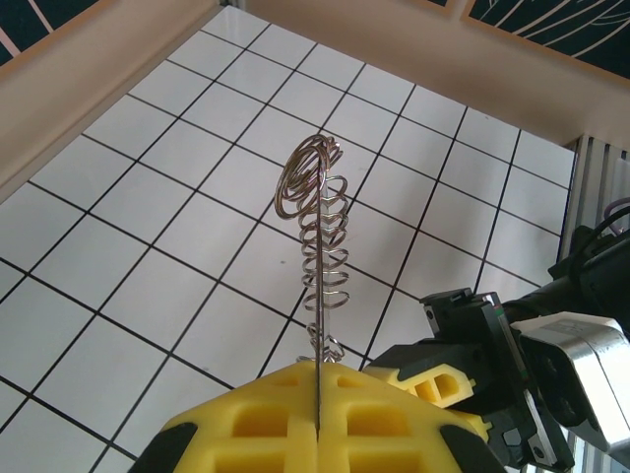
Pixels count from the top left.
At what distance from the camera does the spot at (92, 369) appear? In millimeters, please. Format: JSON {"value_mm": 419}
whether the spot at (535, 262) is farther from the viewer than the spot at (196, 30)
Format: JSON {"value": false}
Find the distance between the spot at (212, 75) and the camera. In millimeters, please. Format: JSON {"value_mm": 655}
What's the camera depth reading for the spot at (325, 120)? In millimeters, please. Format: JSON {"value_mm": 636}
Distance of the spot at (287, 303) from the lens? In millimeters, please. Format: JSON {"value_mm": 480}
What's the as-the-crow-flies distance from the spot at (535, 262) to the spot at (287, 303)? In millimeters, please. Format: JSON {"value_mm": 358}
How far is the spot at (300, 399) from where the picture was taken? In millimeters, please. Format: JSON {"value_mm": 73}
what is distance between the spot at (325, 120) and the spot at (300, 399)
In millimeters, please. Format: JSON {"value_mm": 606}
